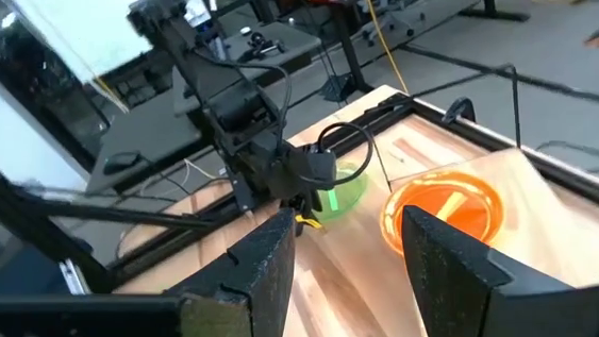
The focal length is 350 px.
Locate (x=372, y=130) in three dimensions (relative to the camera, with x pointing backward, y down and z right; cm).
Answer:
(-77.1, -8.6, 16.6)

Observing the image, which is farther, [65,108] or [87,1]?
[65,108]

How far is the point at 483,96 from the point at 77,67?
11.207ft

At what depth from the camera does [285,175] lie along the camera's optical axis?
0.428m

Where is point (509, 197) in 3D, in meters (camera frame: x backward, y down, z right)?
(-0.447, 0.038, 0.281)

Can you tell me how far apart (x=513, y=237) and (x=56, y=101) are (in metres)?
3.996

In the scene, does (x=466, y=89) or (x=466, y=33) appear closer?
(x=466, y=89)

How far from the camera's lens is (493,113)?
2101 millimetres

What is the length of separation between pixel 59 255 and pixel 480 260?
758mm

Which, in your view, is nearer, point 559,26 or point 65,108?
point 559,26

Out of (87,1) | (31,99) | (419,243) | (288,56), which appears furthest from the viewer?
(31,99)

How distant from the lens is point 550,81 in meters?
2.114

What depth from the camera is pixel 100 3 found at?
302.4cm

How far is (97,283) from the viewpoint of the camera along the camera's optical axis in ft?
2.286

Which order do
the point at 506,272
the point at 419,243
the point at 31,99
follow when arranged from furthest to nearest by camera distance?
the point at 31,99, the point at 419,243, the point at 506,272

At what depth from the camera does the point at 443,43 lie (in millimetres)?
3190

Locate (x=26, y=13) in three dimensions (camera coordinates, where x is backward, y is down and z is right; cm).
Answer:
(-293.0, -127.9, -224.4)

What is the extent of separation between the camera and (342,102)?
3032 millimetres

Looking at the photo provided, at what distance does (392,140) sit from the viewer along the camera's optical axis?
0.728 meters

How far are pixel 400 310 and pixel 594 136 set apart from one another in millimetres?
1849

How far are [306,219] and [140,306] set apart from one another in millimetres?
528

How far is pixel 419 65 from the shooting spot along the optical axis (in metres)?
3.015

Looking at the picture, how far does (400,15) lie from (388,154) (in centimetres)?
398.9
